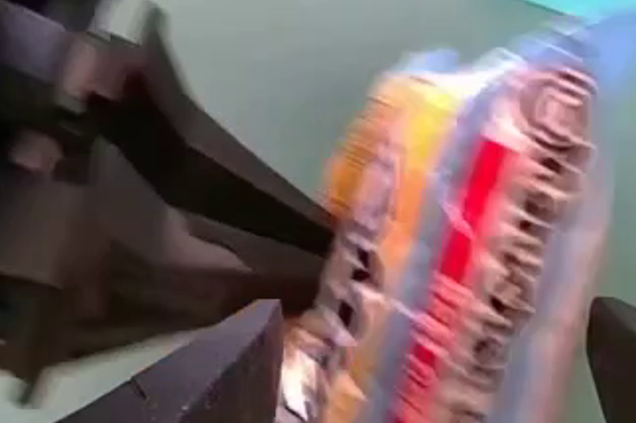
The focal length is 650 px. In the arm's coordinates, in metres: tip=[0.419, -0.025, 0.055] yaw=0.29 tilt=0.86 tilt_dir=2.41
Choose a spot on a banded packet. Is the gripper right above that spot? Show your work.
Banded packet: pixel (430, 345)
Where the gripper would land: (503, 354)
Error right in the picture: about -0.013 m
Error up in the picture: about 0.002 m
Picture right, in the arm's axes = (cos(yaw), sin(yaw)) = (cos(0.29), sin(0.29)) = (0.958, 0.286)
Picture up, in the arm's axes = (-sin(yaw), cos(yaw)) = (-0.286, 0.958)
Move = error right * picture right + error up * picture up = -0.013 * (0.958, 0.286) + 0.002 * (-0.286, 0.958) = (-0.013, -0.002) m
Target = tip + move = (0.419, -0.025) + (-0.013, -0.002) = (0.406, -0.027) m
Distance to move = sqrt((-0.013)^2 + (-0.002)^2) = 0.013 m
Lined up (within 0.02 m)? 0.013 < 0.02, so yes
